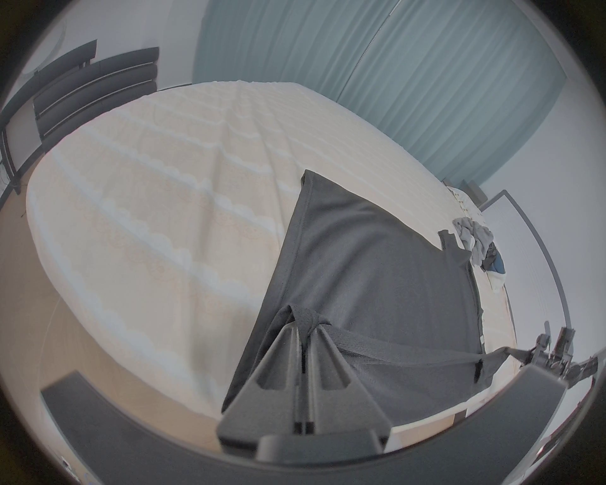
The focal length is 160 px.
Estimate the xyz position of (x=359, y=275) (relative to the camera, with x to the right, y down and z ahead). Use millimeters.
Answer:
(64, 37, 175)

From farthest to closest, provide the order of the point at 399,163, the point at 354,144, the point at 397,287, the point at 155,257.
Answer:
the point at 399,163 > the point at 354,144 > the point at 397,287 > the point at 155,257

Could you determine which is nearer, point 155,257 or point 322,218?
point 155,257

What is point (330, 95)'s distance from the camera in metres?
1.085

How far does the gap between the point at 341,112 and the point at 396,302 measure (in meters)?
0.982

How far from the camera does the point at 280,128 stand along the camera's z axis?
0.313 m

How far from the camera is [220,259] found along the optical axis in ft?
0.442

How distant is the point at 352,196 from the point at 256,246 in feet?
0.588

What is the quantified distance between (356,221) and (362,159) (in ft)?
0.939

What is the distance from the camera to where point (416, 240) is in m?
0.279

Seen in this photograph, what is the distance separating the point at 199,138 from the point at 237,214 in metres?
0.164

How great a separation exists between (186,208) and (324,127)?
1.592ft

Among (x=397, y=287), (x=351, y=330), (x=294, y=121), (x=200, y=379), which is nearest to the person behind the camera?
(x=200, y=379)

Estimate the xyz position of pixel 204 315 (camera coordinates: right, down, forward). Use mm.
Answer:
(-76, 57, 108)

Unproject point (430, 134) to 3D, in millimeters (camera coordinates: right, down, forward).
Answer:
(1133, -954, 1038)

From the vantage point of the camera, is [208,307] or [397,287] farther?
[397,287]

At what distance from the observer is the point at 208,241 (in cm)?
13.7

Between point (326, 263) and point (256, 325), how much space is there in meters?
0.093

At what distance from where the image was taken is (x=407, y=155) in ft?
3.026

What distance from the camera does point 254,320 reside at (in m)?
0.123

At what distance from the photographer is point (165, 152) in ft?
0.538

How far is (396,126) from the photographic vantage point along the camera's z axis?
1.105m
